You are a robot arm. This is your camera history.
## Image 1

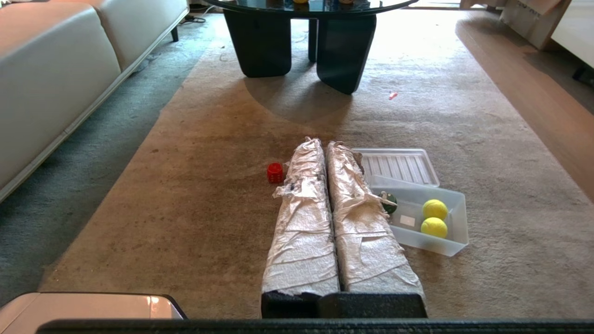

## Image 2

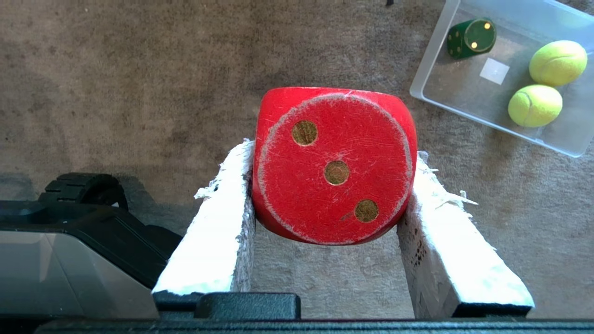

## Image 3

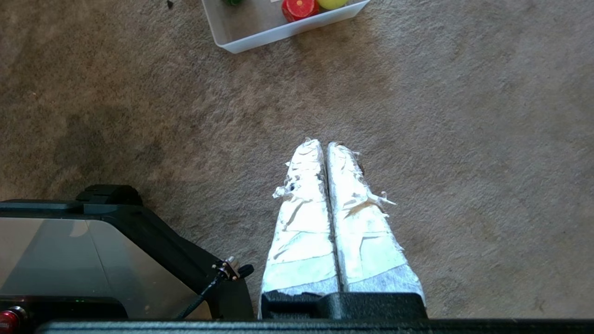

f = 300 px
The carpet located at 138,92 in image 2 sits 19.4 in from the camera.
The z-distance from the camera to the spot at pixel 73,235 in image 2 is 11.0 in.
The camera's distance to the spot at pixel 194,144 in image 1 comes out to 43.9 in.
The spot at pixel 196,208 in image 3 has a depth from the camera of 22.8 in.
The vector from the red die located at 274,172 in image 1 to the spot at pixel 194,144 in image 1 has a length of 14.6 in.
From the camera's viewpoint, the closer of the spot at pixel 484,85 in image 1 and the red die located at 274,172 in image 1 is the red die located at 274,172 in image 1.
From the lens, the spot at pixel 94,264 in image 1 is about 30.7 in away.
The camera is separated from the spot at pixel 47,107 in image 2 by 19.6 in.
